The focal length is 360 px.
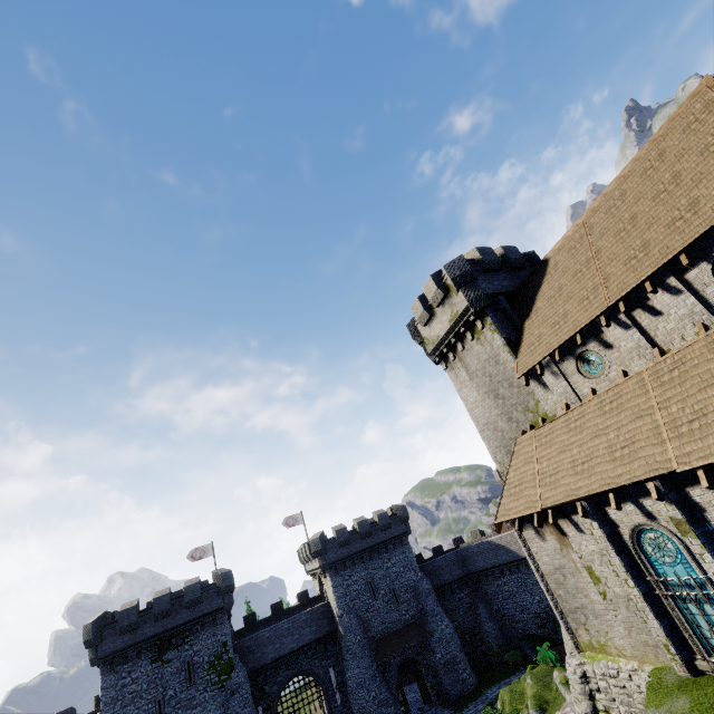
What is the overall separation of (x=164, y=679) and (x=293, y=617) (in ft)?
38.5

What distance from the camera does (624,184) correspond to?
1599 centimetres

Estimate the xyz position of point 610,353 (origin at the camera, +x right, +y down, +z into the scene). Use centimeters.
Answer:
(1080, -17, 1519)

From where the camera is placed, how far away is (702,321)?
12.1m

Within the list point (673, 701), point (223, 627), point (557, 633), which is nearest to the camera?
point (673, 701)

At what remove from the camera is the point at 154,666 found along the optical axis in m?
30.0

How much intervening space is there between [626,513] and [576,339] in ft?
24.4

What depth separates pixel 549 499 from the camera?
15.1 metres

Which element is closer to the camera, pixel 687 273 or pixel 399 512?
pixel 687 273

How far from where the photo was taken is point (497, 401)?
2161 cm

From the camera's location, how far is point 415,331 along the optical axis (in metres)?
27.0

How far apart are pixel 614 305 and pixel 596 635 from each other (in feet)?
44.0

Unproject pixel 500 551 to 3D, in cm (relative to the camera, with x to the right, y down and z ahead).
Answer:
(1575, 2139, 3922)

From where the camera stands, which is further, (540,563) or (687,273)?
(540,563)

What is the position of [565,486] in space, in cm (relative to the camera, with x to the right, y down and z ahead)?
(849, 530, 1456)

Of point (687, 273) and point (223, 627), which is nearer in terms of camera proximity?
point (687, 273)

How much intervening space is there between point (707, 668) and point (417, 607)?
31.5 m

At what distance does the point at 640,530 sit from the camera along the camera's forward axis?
40.7ft

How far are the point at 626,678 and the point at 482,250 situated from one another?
2121cm

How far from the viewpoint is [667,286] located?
42.2 feet

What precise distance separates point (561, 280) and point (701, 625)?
14.2 m

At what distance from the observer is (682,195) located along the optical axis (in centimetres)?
1277

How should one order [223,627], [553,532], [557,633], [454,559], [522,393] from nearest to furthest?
[553,532] < [522,393] < [223,627] < [557,633] < [454,559]
